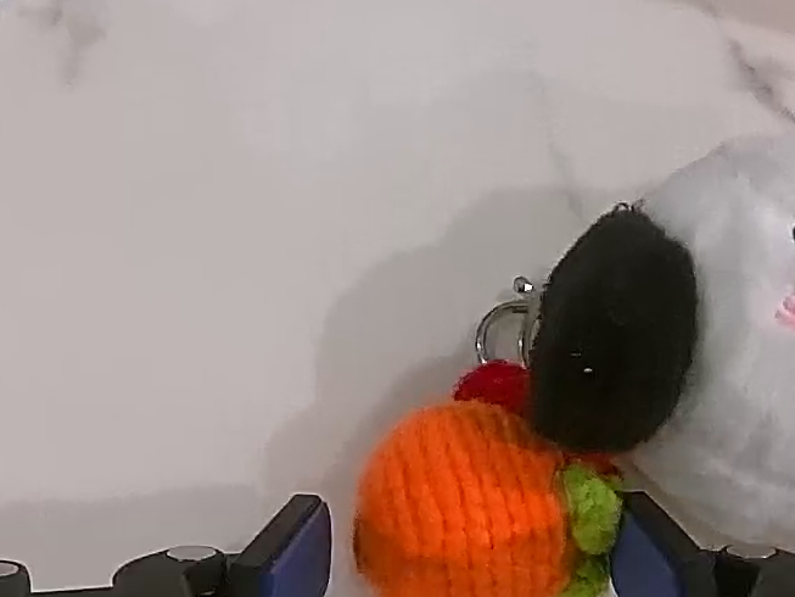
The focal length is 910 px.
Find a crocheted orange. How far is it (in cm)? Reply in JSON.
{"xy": [463, 531], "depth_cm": 12.9}
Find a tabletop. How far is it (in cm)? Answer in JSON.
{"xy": [291, 91], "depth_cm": 22.4}
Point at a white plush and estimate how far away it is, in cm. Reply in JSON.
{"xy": [777, 360], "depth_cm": 13.4}
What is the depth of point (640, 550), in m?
0.12
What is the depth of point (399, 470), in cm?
13.5
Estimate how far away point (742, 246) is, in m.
0.14
